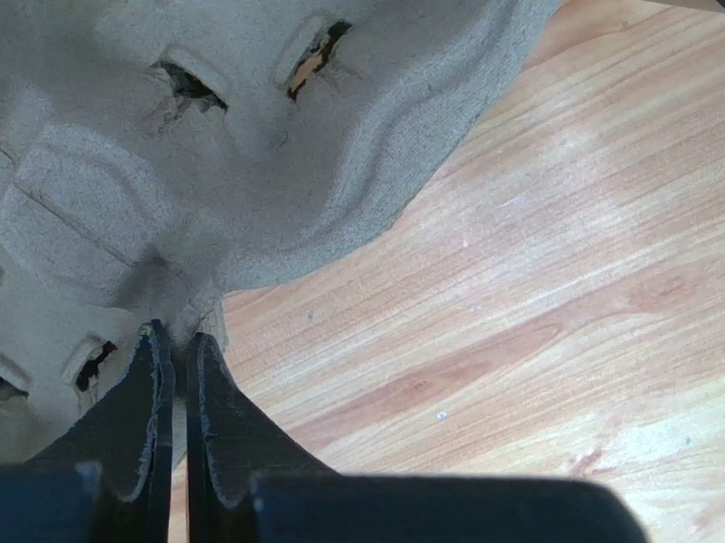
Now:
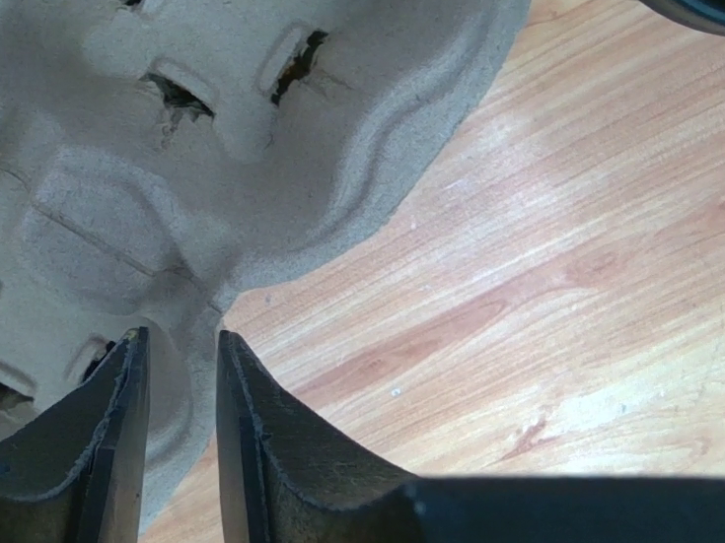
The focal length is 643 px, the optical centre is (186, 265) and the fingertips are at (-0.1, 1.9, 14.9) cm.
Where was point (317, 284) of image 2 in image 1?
[362, 302]
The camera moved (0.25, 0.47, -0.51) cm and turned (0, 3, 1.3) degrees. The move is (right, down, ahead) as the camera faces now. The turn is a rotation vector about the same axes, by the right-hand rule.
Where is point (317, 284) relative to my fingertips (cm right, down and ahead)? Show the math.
In image 1: (362, 302)
Lens distortion: small
Without the rotation = (362, 302) rotated by (0, -3, -1.3) degrees = (327, 298)
Parallax in y = 298 - 284 = 14 px
Pixels from centre = 298 - 265 = 33 px
Depth = (focal length * move down - pixels from centre * move ahead) / parallax = (643 * 0.47 - 33 * (-0.51)) / 14 = (302.21 - (-16.83)) / 14 = 319.04 / 14 = 22.8 cm
Right of the camera = (x - centre x) * depth / focal length = (317 - 186) * 22.8 / 643 = 4.6 cm
Down from the camera = (y - centre y) * depth / focal length = (284 - 265) * 22.8 / 643 = 0.7 cm
Offset = (right, down, depth) - fingertips = (4.6, 0.7, 22.8) - (-0.1, 1.9, 14.9) = (4.7, -1.2, 7.9) cm
Between the fingers? no
